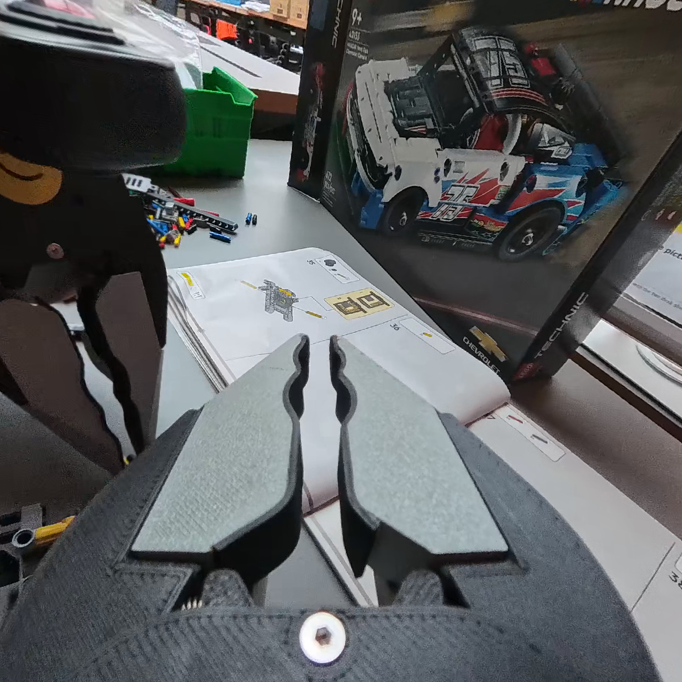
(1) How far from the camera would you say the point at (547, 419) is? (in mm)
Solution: 302 mm
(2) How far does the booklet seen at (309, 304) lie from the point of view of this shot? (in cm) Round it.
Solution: 35 cm
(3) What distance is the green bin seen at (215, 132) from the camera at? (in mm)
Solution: 525 mm
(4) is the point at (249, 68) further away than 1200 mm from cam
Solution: no
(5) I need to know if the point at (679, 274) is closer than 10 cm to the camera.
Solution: no
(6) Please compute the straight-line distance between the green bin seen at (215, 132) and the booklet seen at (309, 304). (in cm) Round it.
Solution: 32 cm
